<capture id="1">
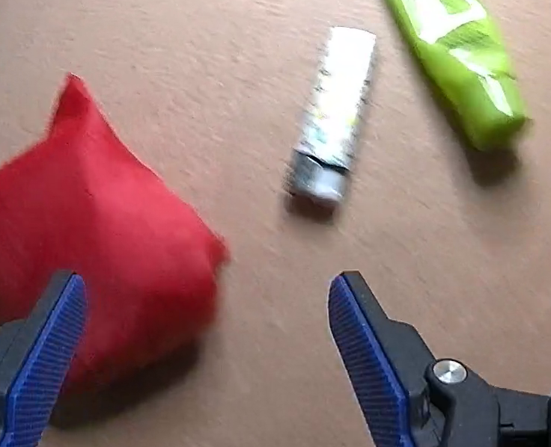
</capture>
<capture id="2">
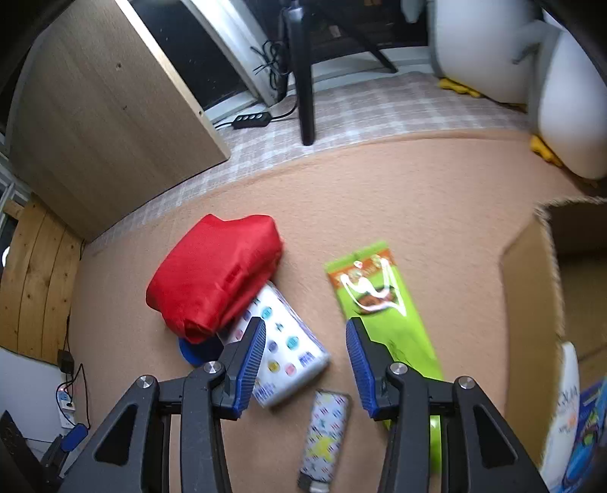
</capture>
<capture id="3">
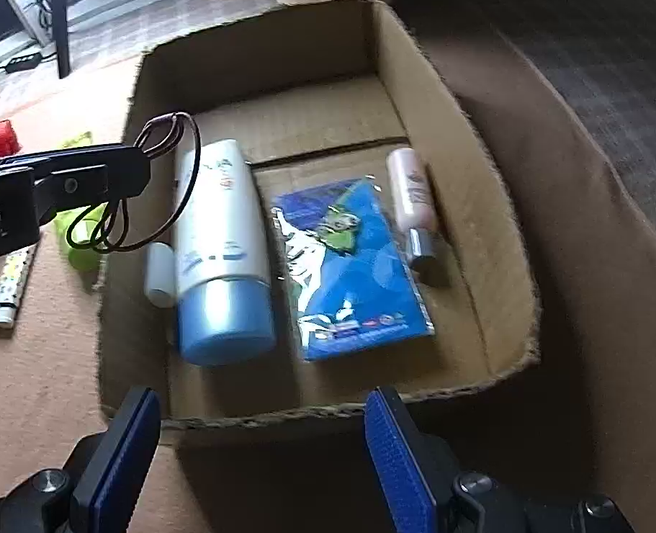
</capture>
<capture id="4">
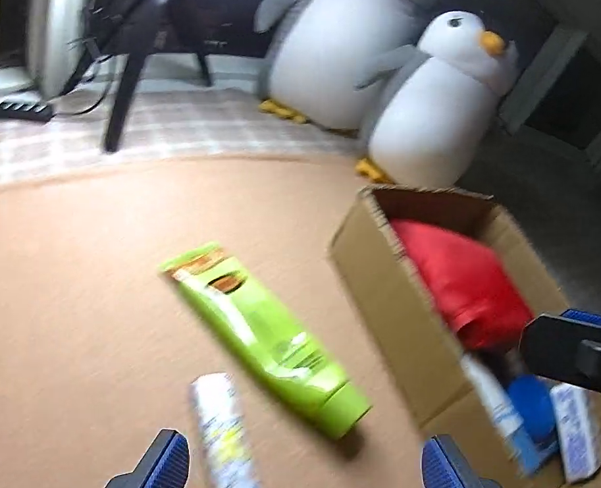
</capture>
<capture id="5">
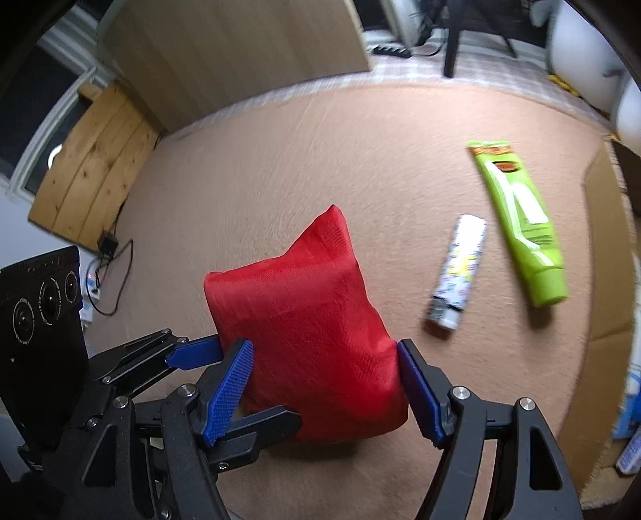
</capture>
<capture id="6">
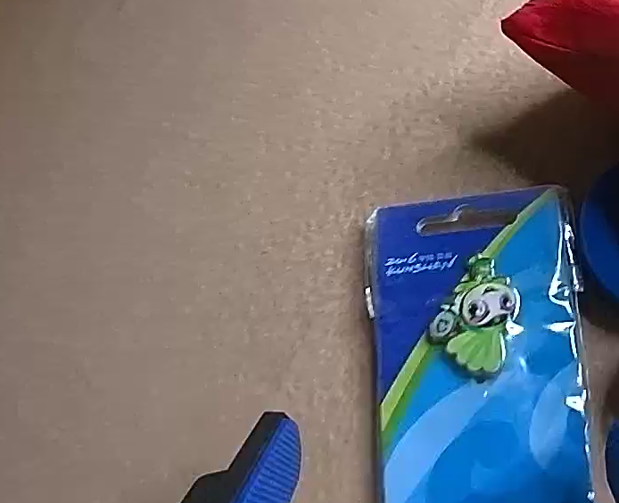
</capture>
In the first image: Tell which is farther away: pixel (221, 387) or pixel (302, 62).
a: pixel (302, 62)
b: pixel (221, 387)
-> a: pixel (302, 62)
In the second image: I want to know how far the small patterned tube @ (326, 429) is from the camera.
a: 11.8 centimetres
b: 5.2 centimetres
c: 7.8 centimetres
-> a: 11.8 centimetres
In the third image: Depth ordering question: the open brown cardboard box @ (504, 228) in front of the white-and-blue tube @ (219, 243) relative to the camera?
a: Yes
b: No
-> a: Yes
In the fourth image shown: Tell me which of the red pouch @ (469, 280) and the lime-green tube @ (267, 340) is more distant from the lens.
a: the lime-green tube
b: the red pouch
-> b: the red pouch
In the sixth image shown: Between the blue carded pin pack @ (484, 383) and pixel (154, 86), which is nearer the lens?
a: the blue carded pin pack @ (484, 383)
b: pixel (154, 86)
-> a: the blue carded pin pack @ (484, 383)
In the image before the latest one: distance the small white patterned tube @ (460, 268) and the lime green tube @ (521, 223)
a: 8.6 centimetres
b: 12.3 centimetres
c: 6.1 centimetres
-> c: 6.1 centimetres
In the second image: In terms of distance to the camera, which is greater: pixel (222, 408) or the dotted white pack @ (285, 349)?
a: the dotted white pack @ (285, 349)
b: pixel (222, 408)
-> a: the dotted white pack @ (285, 349)
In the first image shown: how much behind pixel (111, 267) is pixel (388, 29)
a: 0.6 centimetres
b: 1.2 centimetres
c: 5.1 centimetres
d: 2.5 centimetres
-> c: 5.1 centimetres
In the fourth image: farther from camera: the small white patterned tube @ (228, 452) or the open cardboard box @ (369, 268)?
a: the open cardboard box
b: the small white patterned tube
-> a: the open cardboard box
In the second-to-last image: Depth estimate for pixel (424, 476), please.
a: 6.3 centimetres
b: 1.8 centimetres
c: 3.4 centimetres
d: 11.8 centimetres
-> d: 11.8 centimetres
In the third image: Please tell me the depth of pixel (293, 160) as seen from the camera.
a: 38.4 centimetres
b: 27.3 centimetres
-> b: 27.3 centimetres
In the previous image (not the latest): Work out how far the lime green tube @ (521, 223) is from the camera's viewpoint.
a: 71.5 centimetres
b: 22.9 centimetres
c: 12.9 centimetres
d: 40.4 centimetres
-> c: 12.9 centimetres
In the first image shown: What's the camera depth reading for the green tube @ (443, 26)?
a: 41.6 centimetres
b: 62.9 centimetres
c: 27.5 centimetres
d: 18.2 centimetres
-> d: 18.2 centimetres
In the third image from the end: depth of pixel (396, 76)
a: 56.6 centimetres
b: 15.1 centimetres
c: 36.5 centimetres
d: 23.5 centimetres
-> c: 36.5 centimetres
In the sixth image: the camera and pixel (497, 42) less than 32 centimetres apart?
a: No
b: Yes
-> b: Yes
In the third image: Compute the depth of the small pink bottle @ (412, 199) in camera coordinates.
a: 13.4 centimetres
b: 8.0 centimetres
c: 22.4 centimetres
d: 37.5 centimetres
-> c: 22.4 centimetres
